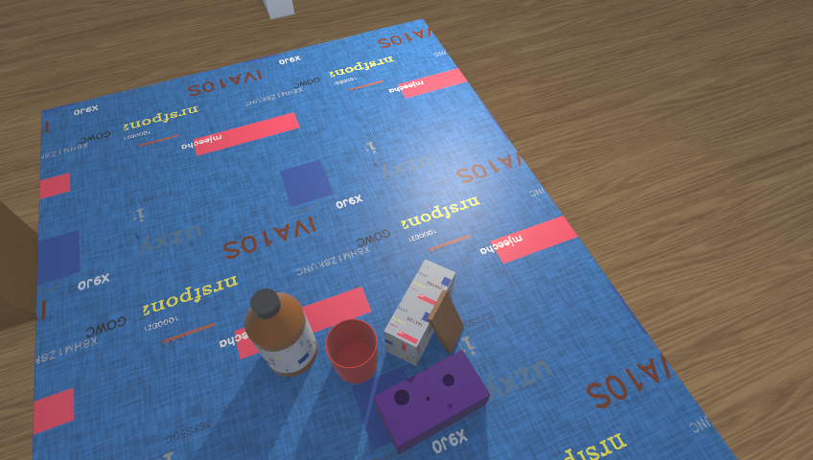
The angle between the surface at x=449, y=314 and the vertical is 22 degrees.
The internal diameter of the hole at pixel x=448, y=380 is 1.4 cm.
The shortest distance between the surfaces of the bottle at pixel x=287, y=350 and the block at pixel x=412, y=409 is 9.9 cm.
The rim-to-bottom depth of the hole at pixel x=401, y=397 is 2.3 cm.
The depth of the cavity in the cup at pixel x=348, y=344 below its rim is 6.7 cm.
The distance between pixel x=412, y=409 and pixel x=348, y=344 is 13.3 cm.
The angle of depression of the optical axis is 56 degrees.
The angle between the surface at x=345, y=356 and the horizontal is 1 degree.
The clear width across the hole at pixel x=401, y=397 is 1.8 cm.
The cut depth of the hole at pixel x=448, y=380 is 1.1 cm.
